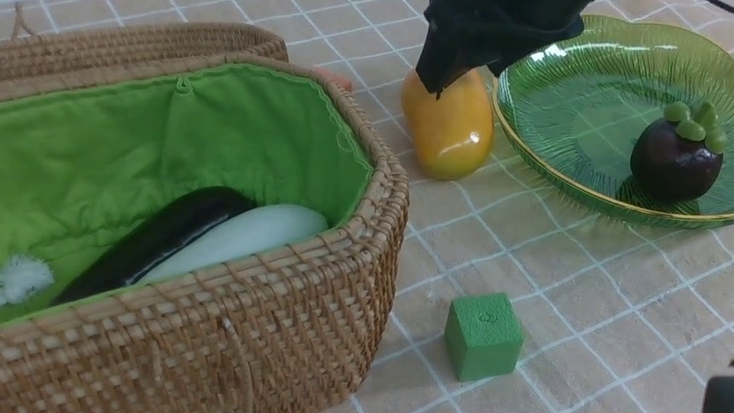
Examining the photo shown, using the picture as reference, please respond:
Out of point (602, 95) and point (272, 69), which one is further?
point (602, 95)

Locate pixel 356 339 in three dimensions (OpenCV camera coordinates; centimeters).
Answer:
(-0.5, 6.6, 39.6)

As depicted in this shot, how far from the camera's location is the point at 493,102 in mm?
604

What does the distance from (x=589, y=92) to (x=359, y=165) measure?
0.36 m

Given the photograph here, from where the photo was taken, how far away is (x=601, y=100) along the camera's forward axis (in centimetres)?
67.9

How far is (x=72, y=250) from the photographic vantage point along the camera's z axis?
17.85 inches

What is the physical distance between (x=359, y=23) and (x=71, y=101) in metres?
0.38

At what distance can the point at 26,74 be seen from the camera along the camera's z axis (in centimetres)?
55.0

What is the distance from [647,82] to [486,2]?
0.989ft

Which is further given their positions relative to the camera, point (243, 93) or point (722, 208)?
point (722, 208)

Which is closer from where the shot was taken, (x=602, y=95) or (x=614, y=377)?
(x=614, y=377)

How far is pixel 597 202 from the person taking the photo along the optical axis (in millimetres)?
543

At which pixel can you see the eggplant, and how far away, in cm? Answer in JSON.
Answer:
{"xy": [160, 236], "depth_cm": 44.5}

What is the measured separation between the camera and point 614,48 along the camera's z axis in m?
0.69

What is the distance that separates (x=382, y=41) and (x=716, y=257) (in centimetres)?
35.0

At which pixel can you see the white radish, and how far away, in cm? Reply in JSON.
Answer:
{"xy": [239, 236], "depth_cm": 41.7}

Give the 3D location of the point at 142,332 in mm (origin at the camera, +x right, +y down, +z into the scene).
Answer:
(-89, 51, 328)

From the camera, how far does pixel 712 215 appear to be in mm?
535

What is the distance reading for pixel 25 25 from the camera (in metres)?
0.68

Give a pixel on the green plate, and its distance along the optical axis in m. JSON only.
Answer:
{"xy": [584, 99], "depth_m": 0.677}
